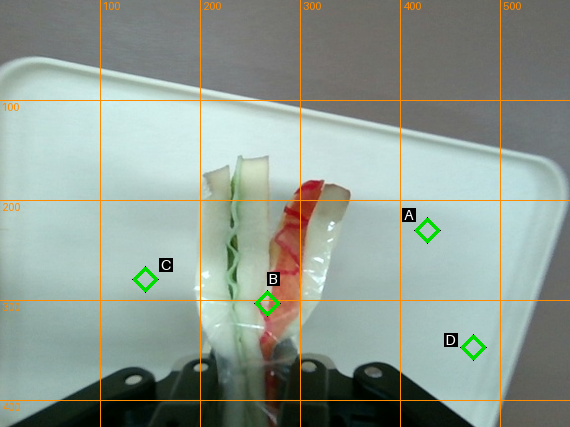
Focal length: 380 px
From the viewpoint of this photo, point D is 300 mm away.
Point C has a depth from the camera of 250 mm.
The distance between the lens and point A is 273 mm.
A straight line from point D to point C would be 256 mm long.
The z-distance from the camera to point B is 128 mm.
